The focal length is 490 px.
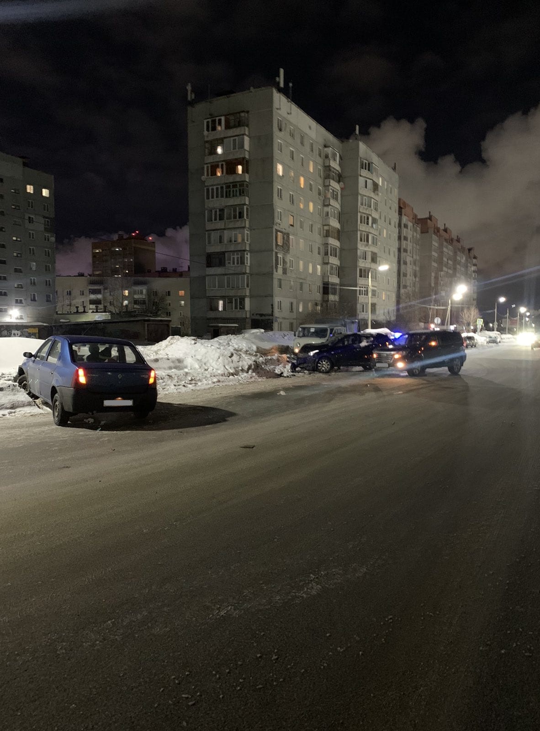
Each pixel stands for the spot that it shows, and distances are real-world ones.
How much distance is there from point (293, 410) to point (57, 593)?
821 cm

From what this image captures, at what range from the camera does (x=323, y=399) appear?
13320mm

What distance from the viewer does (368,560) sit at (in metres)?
3.87

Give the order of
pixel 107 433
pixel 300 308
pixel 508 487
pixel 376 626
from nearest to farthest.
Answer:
1. pixel 376 626
2. pixel 508 487
3. pixel 107 433
4. pixel 300 308

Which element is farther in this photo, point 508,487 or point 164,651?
point 508,487

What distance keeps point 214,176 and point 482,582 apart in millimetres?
57598

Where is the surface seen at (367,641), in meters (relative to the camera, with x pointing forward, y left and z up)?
(2.82, -0.56, -1.59)

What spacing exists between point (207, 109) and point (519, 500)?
61.2m

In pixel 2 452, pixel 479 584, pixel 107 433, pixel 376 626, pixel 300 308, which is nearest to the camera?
pixel 376 626

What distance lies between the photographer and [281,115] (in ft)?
178

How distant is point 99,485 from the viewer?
5695 mm

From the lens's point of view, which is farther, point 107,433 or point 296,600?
point 107,433

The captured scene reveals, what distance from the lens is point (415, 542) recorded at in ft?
13.9

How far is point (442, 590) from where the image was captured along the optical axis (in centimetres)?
344

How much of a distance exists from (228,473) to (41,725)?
13.2 feet

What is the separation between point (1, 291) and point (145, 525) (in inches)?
3308

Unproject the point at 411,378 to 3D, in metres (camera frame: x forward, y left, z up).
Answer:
(18.97, -5.50, -0.50)

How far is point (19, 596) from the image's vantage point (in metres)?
3.28

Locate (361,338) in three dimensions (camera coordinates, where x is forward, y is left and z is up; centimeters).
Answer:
(2275, -424, 124)

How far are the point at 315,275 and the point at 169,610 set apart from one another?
63.3 m

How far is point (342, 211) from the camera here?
69875 mm

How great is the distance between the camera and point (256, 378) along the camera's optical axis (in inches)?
725

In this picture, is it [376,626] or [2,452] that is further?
[2,452]
